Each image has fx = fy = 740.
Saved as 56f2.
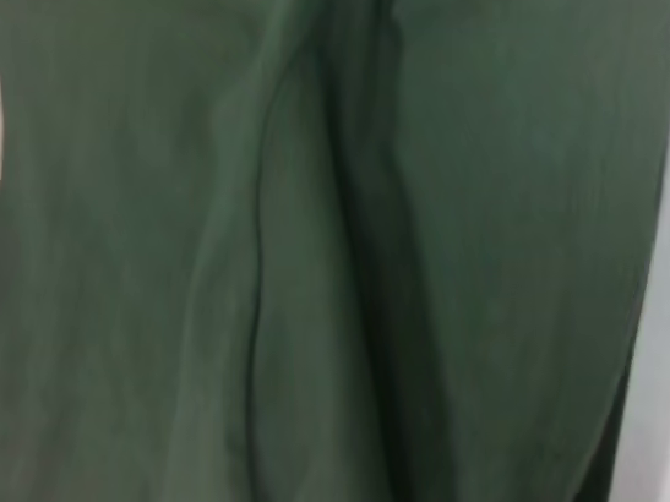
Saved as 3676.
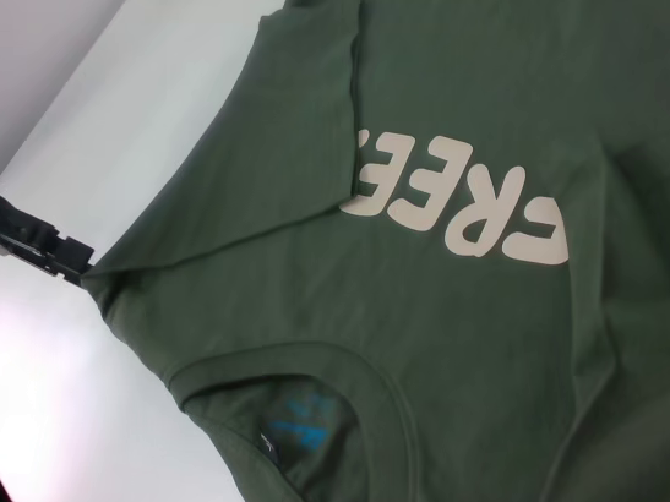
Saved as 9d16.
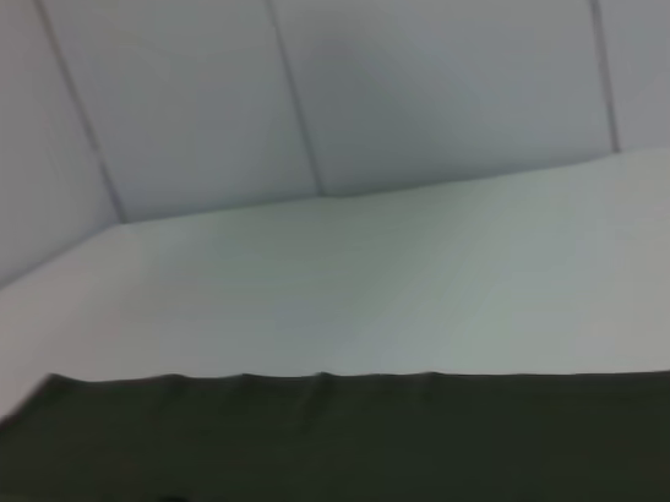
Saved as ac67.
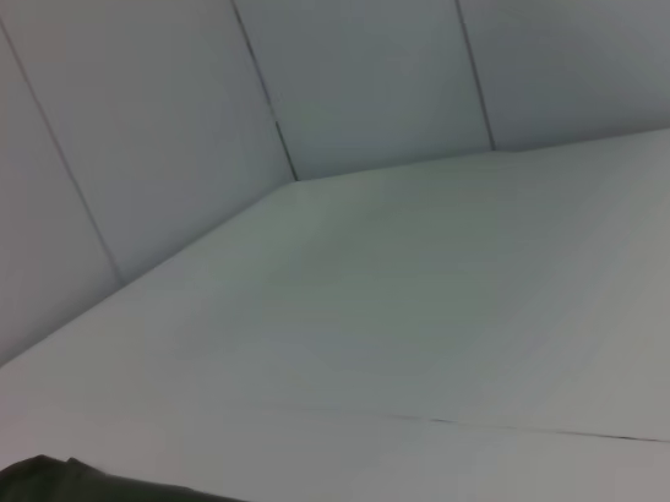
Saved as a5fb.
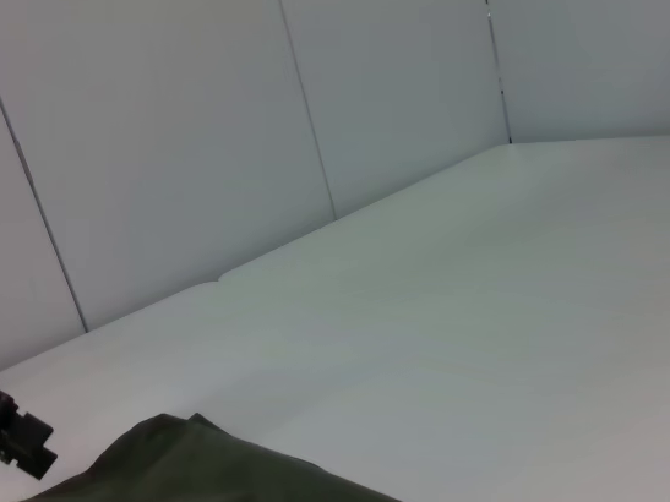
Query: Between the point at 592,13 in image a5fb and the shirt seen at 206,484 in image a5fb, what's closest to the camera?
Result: Of the point at 592,13 in image a5fb and the shirt seen at 206,484 in image a5fb, the lower depth value goes to the shirt seen at 206,484 in image a5fb.
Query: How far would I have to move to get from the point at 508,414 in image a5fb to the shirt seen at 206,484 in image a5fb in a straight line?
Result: The Euclidean distance from the point at 508,414 in image a5fb to the shirt seen at 206,484 in image a5fb measures 7.8in.
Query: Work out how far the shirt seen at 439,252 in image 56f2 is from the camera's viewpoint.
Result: The z-distance from the camera to the shirt seen at 439,252 in image 56f2 is 8.3in.
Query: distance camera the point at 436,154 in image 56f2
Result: In camera coordinates, the point at 436,154 in image 56f2 has a depth of 8.4in.
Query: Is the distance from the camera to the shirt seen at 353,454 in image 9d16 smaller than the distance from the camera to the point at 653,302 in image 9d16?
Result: Yes.
